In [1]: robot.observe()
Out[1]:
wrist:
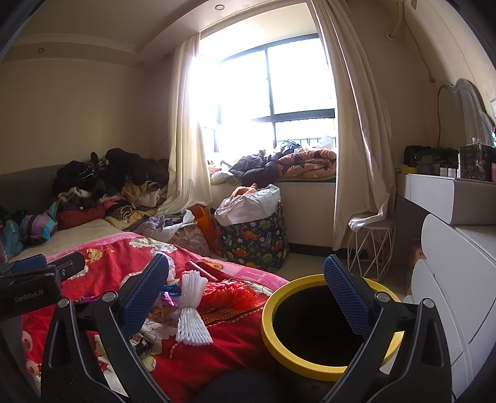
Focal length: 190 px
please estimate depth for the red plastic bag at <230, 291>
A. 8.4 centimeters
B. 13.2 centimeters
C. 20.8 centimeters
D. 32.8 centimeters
D
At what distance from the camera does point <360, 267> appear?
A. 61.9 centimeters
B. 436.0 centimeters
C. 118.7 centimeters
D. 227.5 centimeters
C
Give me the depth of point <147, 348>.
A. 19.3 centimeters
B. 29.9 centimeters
A
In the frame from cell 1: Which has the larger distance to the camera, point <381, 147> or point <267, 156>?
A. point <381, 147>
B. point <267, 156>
B
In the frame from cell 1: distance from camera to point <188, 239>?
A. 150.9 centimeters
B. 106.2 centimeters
A
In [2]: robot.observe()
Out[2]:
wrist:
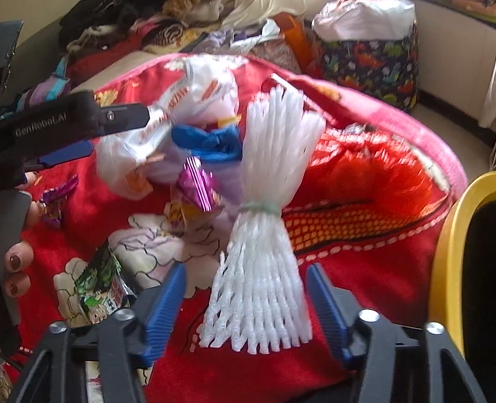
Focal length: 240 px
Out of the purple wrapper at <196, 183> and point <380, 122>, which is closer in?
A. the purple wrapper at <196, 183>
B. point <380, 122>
A
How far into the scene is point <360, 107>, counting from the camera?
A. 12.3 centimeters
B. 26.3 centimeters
B
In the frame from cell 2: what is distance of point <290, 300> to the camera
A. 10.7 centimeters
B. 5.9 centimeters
A
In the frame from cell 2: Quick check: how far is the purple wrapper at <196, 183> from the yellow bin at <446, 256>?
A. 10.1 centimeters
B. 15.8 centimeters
B
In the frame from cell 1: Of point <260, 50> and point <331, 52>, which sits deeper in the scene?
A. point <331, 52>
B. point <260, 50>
B
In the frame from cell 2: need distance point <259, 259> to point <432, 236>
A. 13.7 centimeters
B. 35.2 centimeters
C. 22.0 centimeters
A
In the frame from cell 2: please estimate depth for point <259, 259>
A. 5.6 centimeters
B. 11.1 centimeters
B
